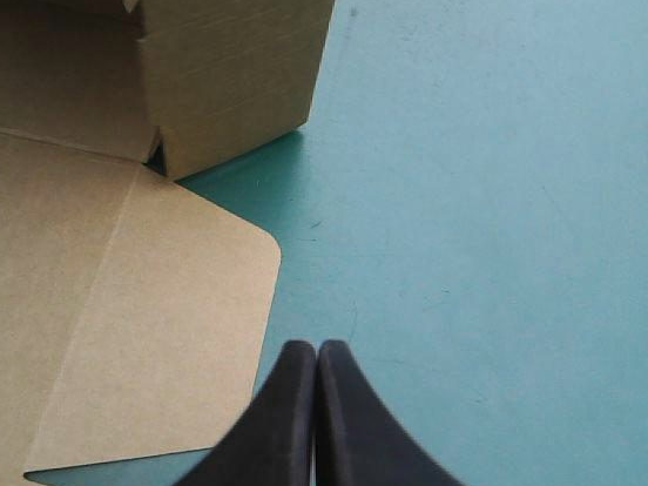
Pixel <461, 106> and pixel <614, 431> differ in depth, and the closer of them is pixel <614, 431>.
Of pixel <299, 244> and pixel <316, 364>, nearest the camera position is pixel <316, 364>.
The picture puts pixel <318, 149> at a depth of 38 cm.
